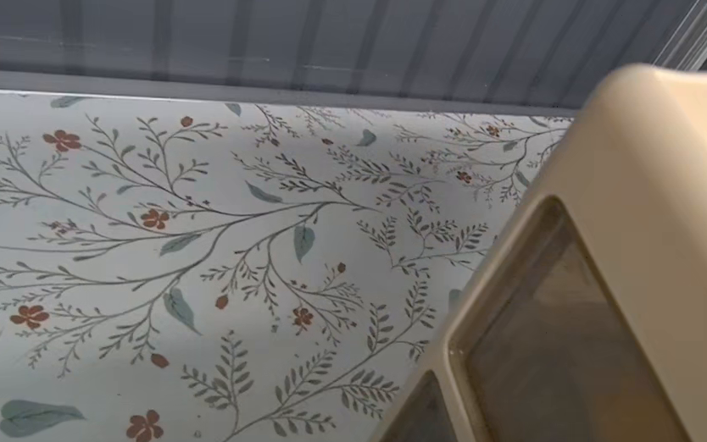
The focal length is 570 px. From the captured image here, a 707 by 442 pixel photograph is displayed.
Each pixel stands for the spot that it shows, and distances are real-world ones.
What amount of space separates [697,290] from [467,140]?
483 mm

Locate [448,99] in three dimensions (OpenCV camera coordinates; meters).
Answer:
(0.104, -0.116, 0.609)

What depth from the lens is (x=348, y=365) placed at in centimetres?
35.2

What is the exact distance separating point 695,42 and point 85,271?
685mm

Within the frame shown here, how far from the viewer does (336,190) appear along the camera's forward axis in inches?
17.92

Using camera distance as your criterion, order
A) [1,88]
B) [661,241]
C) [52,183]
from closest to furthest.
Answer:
[661,241] < [52,183] < [1,88]

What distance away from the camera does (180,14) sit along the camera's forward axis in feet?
1.489

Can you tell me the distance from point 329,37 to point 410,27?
75 millimetres

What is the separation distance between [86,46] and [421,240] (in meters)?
0.261

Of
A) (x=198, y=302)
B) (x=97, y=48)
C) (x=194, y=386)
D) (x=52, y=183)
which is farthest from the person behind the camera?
(x=97, y=48)

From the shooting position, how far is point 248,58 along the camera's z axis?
49.7cm

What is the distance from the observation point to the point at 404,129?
535 millimetres

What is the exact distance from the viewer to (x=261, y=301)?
1.202 feet

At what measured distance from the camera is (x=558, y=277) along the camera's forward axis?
0.119m

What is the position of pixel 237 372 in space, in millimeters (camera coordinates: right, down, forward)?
(-62, 81, 330)

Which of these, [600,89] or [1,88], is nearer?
[600,89]

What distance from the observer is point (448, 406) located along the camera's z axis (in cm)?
15.1

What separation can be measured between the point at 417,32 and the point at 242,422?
1.186ft

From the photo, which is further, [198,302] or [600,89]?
[198,302]

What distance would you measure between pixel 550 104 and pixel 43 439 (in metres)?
0.592

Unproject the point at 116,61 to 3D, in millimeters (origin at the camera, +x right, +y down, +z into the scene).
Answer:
(-161, -101, 463)

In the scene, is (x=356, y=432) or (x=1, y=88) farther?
(x=1, y=88)

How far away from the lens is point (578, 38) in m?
0.613
